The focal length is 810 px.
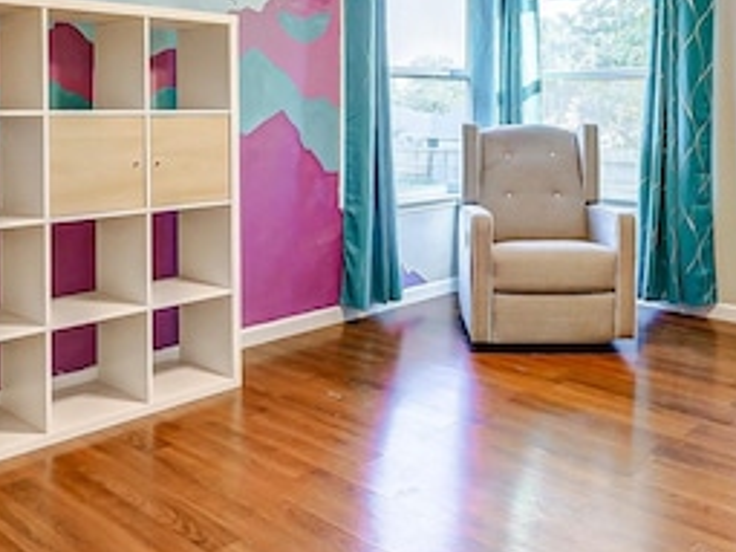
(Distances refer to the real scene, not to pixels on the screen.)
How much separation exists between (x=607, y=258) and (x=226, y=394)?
1707 mm

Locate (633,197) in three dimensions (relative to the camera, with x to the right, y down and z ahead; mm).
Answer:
(1533, -456, 4523)

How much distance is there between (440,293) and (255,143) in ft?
5.13

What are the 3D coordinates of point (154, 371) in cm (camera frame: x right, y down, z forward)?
(-84, 35, 341)

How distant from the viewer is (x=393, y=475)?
8.35 ft

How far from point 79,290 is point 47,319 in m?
0.48

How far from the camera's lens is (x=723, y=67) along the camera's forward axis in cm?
386

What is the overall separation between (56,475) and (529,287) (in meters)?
1.99

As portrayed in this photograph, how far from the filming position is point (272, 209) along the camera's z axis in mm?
3817

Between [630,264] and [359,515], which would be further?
[630,264]

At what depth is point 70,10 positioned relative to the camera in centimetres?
267

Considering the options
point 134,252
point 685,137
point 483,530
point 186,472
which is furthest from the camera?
point 685,137

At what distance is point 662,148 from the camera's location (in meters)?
4.01

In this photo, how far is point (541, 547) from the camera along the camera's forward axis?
2.13 m

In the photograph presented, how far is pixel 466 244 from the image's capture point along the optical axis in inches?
149

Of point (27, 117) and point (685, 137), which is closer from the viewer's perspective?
point (27, 117)

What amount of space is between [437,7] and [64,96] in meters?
2.29

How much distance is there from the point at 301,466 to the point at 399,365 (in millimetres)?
999

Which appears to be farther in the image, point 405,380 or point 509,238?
point 509,238

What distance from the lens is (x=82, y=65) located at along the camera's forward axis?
10.1 feet

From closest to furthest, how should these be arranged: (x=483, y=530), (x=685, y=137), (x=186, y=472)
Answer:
(x=483, y=530)
(x=186, y=472)
(x=685, y=137)

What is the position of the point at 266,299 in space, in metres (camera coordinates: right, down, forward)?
(-0.46, 0.08, 3.87)

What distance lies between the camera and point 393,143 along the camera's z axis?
4.34 m
